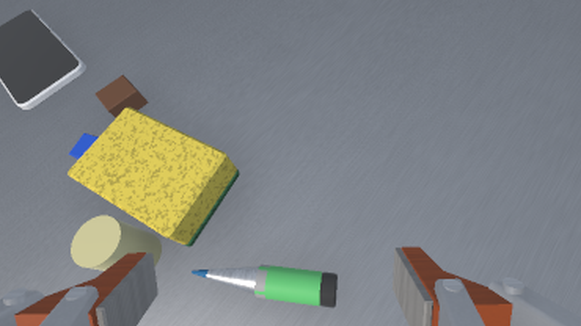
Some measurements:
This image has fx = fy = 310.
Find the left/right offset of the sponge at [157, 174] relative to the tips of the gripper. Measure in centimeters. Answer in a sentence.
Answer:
Seen from the wrist camera, the sponge at [157, 174] is offset from the fingertips by 8.5 cm to the left.
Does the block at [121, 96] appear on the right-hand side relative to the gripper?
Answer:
No.
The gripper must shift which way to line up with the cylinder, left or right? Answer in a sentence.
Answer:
The side of the gripper that the cylinder is on is the left.
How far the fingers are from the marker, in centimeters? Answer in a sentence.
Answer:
The marker sits 8.2 cm from the gripper's fingertips.
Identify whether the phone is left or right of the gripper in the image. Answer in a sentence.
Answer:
To bring the tool in line with the phone, nudge it left.
